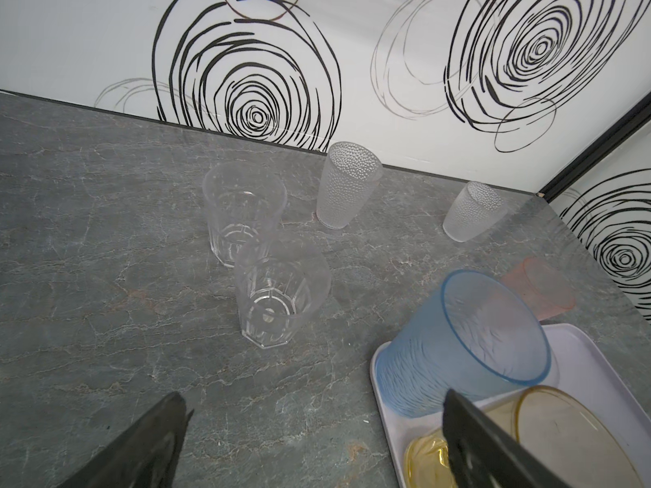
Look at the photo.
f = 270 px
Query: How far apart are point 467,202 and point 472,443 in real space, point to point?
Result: about 42.7 cm
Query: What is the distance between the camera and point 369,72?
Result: about 48.0 cm
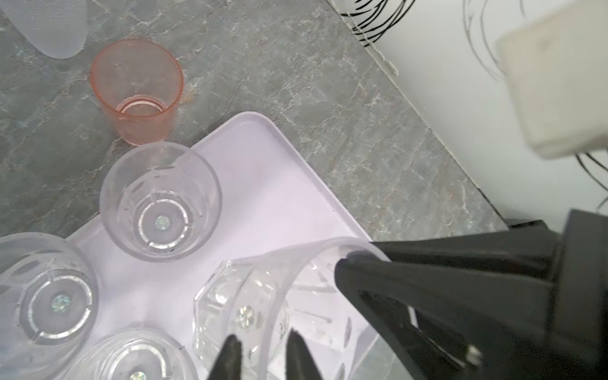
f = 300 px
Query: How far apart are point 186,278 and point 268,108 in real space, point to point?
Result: about 21.1 cm
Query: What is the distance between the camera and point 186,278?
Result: about 28.4 cm
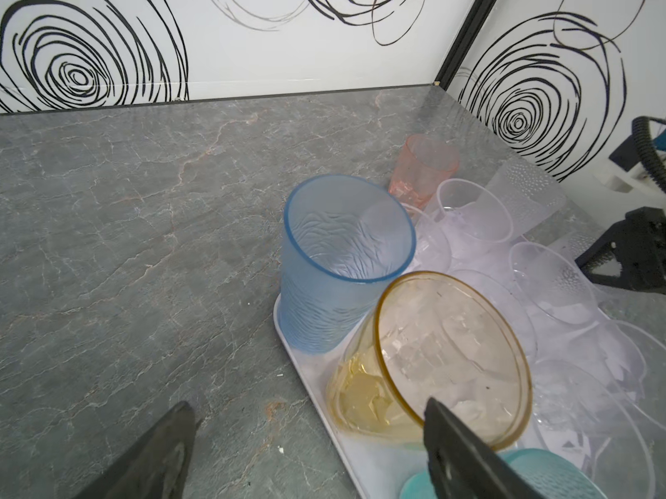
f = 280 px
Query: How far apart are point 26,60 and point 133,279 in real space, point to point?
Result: about 33.6 cm
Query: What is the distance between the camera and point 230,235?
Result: about 31.4 cm
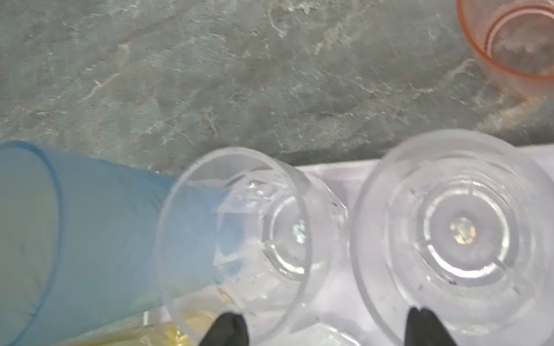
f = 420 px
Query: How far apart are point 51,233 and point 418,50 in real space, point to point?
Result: about 21.7 cm
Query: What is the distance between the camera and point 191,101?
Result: about 33.9 cm
